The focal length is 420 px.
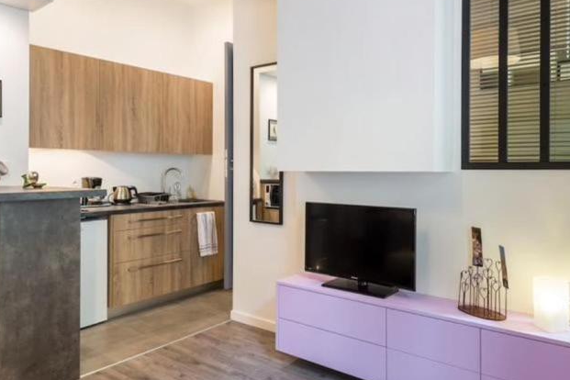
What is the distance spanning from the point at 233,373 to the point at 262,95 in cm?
213

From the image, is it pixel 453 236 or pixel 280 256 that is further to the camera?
pixel 280 256

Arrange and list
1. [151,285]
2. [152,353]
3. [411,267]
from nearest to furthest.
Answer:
[411,267], [152,353], [151,285]

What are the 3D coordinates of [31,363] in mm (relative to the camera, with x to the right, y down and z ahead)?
(-1432, 983, 2571)

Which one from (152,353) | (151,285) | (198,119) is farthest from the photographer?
(198,119)

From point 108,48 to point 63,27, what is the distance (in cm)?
45

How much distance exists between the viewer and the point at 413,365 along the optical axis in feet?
7.76

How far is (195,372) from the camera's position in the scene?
2.86 metres

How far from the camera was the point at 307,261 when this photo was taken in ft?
9.87

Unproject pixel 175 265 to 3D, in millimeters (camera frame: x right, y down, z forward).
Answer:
(-1049, 728, 4245)

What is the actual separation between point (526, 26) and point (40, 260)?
3.07 m

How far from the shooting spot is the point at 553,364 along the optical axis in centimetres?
192

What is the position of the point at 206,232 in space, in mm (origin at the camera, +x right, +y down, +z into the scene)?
(-801, 432, 4466)

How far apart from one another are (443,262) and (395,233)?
355mm

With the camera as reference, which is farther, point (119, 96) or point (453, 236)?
point (119, 96)

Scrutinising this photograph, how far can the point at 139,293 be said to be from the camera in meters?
3.98

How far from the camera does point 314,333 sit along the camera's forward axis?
2808mm

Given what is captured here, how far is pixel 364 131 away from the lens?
2.53 meters

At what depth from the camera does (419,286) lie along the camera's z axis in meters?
2.69

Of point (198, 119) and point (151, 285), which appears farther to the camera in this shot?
point (198, 119)

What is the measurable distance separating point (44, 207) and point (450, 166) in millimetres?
2403

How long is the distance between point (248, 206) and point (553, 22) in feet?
8.35

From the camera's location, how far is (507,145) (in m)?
2.32
